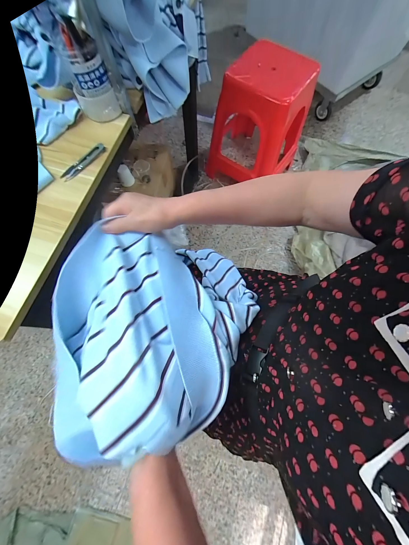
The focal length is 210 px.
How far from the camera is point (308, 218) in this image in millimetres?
301

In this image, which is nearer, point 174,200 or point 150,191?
point 174,200

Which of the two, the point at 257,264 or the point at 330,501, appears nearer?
the point at 330,501

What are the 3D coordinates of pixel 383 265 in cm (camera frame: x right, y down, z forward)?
(15.0, -0.6, 17.7)

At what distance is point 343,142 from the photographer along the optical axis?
4.494 feet

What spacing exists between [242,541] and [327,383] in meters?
1.103

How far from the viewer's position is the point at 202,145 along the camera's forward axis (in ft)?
4.544

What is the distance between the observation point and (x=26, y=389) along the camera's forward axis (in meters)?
0.942

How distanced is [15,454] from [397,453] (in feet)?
4.355

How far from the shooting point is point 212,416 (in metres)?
0.251

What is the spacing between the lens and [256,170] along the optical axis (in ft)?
3.720

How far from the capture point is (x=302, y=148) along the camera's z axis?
4.693 ft

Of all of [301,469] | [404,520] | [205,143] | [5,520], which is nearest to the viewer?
[404,520]

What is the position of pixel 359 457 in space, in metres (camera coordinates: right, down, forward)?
(0.106, 0.126, 0.144)

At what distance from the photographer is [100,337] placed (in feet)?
0.745

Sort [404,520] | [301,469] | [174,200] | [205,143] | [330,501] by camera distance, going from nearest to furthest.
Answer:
[404,520] < [330,501] < [301,469] < [174,200] < [205,143]

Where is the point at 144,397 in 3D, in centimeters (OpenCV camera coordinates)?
(-5.4, 11.2, 18.8)

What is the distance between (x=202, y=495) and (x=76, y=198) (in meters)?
1.136

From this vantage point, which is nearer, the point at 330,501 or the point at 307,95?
the point at 330,501

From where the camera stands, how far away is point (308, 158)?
1336 mm

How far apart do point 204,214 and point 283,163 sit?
1185 millimetres

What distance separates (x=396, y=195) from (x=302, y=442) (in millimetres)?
234

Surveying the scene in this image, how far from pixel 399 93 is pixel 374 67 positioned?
1.600ft
